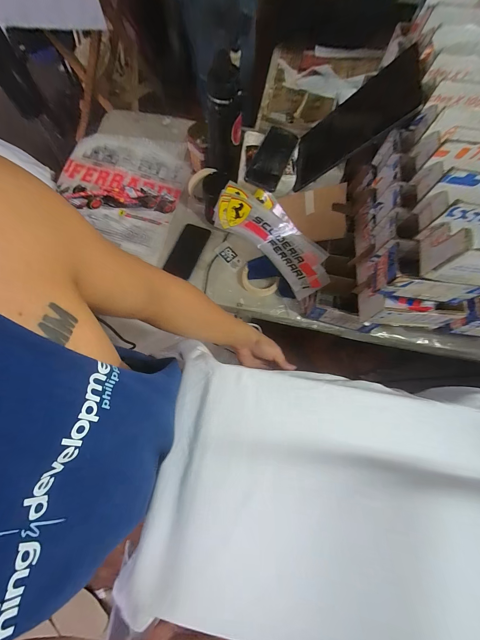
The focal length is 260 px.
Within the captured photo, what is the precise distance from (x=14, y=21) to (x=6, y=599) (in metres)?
2.062

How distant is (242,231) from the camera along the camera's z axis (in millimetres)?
756

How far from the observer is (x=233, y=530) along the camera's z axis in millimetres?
393

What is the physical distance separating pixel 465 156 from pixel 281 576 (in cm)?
71.0

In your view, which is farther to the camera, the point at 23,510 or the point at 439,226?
the point at 439,226

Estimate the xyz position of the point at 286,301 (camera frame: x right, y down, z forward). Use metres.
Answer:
(0.113, -0.036, 0.699)

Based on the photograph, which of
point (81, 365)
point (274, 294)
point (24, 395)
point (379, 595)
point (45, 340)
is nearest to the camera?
point (24, 395)

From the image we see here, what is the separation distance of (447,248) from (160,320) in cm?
42.5

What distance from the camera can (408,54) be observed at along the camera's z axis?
624 mm

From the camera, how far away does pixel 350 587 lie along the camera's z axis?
1.176 ft

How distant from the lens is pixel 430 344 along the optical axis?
0.692 meters

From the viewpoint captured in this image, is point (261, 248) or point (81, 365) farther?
point (261, 248)

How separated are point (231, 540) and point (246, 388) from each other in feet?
0.841

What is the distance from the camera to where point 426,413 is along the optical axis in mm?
474

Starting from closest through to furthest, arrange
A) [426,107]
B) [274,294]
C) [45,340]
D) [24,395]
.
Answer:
1. [24,395]
2. [45,340]
3. [426,107]
4. [274,294]

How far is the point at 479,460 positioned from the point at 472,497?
61 millimetres

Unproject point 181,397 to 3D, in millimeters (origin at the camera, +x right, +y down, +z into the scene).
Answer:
(-117, 154, 469)

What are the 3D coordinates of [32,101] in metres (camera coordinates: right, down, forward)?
(-0.715, -0.721, 0.913)

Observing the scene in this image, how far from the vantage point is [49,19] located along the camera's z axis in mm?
1221

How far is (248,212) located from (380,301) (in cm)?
39.4

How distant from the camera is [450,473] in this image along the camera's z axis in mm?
433

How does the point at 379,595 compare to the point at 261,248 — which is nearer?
the point at 379,595

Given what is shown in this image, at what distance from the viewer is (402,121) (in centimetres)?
55.6
